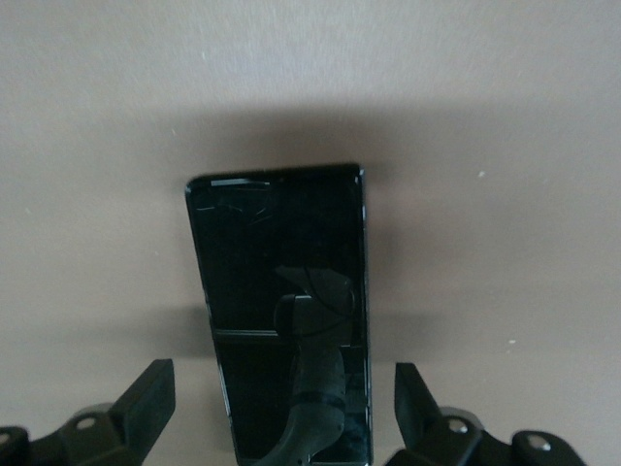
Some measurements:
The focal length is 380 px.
1. Between the point at (32, 177) and the point at (197, 378), how far is it?
(a) 1.9 cm (b) 3.5 cm (c) 12.0 cm (d) 6.5 cm
c
2. Estimate how far from the lens the point at (197, 378) is.
(a) 31.9 cm (b) 19.3 cm
b
3. Distance between the point at (539, 151) and the point at (21, 359) please
(a) 120.6 cm (b) 56.3 cm (c) 258.4 cm (d) 26.2 cm
d
4. How far is the point at (539, 151) from me, looking through this camera?
(a) 113.8 cm (b) 15.2 cm (c) 29.7 cm (d) 58.1 cm
b
5. distance from camera to the point at (21, 359)?
(a) 19.0 cm (b) 30.1 cm (c) 7.6 cm (d) 12.0 cm
a
6. Estimate the camera's range to the point at (19, 177).
(a) 15.7 cm (b) 25.6 cm (c) 5.9 cm (d) 9.7 cm
a
7. depth from camera for the point at (32, 177)
(a) 22.9 cm (b) 15.7 cm
b
